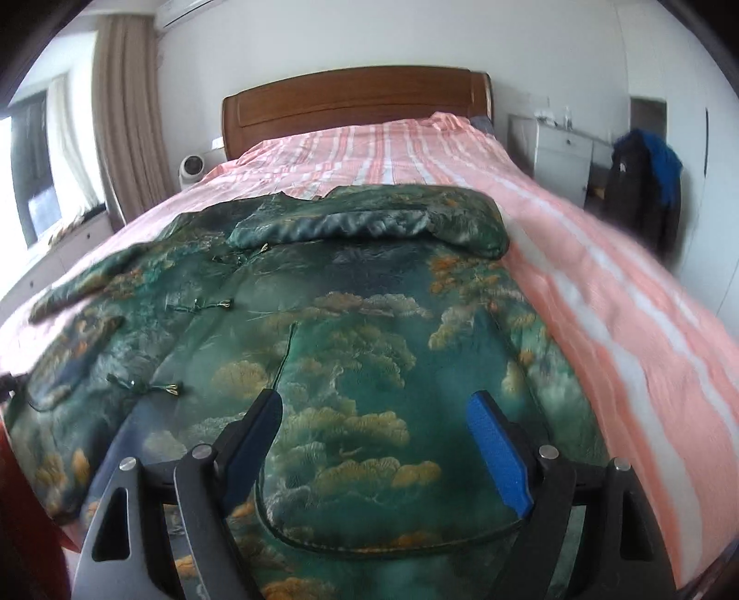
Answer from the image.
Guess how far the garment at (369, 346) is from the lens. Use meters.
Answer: About 0.173 meters.
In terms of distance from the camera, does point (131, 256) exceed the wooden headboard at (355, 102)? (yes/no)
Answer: No
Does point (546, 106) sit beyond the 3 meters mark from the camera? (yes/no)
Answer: No
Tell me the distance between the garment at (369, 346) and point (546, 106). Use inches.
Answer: Straight line: 82.9 inches.
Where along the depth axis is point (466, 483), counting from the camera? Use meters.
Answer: That's 0.104 meters.
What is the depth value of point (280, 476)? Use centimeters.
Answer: The camera is 11.3 centimeters from point (280, 476).
